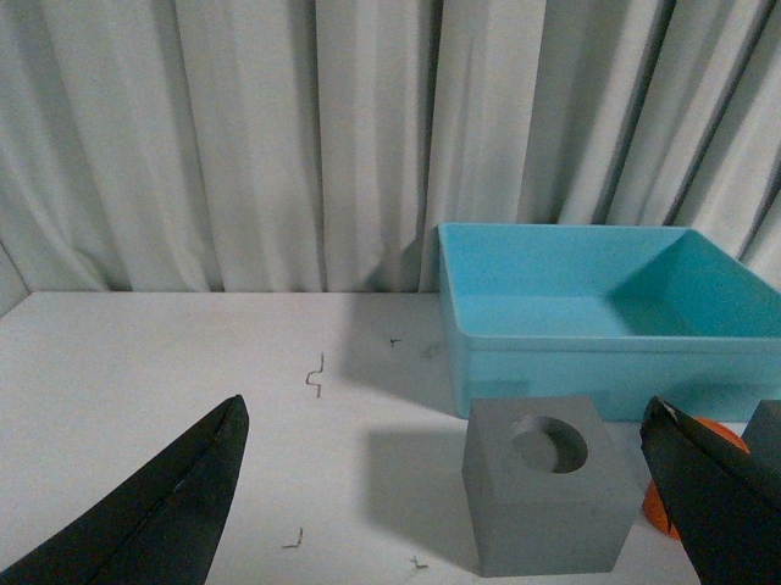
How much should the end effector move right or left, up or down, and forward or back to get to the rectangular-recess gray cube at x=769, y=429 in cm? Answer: Right 27.6 cm; down 19.6 cm; forward 18.7 cm.
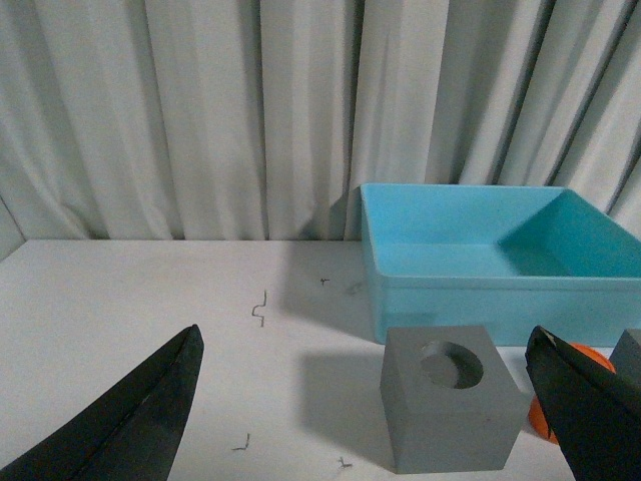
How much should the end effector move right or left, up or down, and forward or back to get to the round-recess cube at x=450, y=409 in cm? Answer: Right 8.5 cm; down 17.6 cm; forward 11.2 cm.
